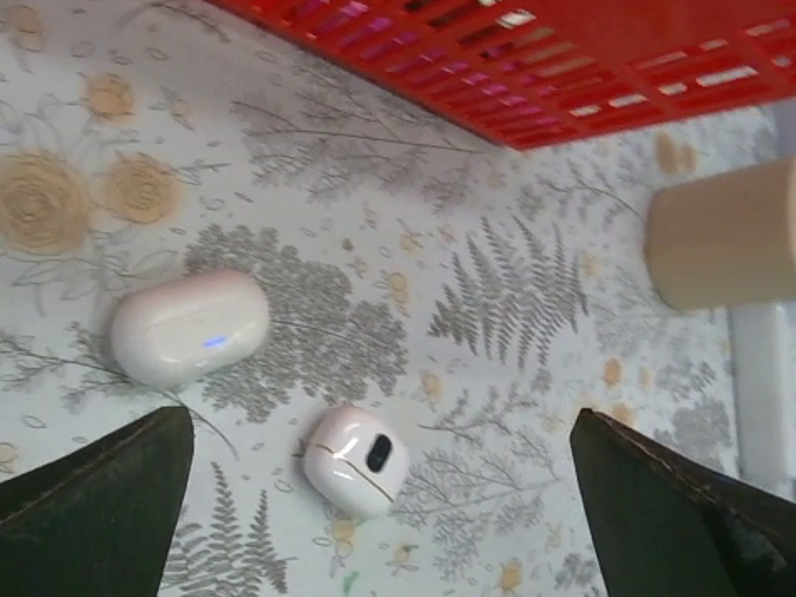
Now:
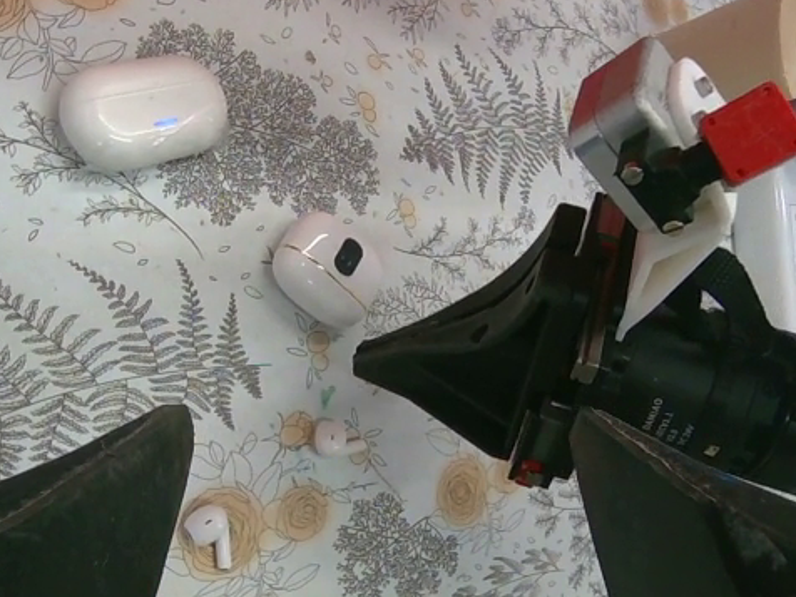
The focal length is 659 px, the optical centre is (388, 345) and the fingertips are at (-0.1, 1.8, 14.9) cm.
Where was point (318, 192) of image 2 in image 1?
[349, 378]
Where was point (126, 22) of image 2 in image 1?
[176, 231]
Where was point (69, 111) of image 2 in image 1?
[122, 334]
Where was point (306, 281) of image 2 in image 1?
[334, 473]
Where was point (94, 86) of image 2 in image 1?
[149, 312]
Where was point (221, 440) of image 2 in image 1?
out of view
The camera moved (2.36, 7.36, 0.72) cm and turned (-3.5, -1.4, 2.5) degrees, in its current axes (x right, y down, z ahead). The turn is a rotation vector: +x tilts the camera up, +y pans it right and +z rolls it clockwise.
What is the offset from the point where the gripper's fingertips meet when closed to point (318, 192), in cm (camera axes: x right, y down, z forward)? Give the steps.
Match in image 1: (349, 378)
Lens distortion: small
Corrected for the turn = (349, 378) rotated by (3.5, 1.4, -2.5) degrees = (366, 339)
Shift in y = 339 − 192 = 147 px
Pixels from centre = 339 − 345 = -6 px
Depth = (focal length × move down − pixels from centre × move ahead) / shift = (659 × 7.36 − (-6) × 0.72) / 147 = (4850.24 − (-4.32)) / 147 = 4854.56 / 147 = 33.0 cm
Right of the camera = (x − centre x) × depth / focal length = (318 − 388) × 33.0 / 659 = -3.5 cm
Down from the camera = (y − centre y) × depth / focal length = (192 − 345) × 33.0 / 659 = -7.7 cm
Offset = (right, down, depth) − fingertips = (-3.5, -7.7, 33.0) − (-0.1, 1.8, 14.9) = (-3.4, -9.5, 18.1) cm
Is that point where the fingertips would close? no
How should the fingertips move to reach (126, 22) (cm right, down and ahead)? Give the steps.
Match in image 1: (176, 231)
Lens distortion: small
Corrected for the turn = (176, 231) rotated by (3.5, 1.4, -2.5) degrees = (186, 199)
Shift in y = 199 − 22 = 177 px
Pixels from centre = 199 − 345 = -146 px
Depth = (focal length × move down − pixels from centre × move ahead) / shift = (659 × 7.36 − (-146) × 0.72) / 177 = (4850.24 − (-105.12)) / 177 = 4955.36 / 177 = 28.0 cm
Right of the camera ≈ -11.3 cm
Down from the camera ≈ -13.9 cm
Offset = (right, down, depth) − fingertips = (-11.3, -13.9, 28.0) − (-0.1, 1.8, 14.9) = (-11.2, -15.7, 13.1) cm
Is that point where the fingertips would close? no
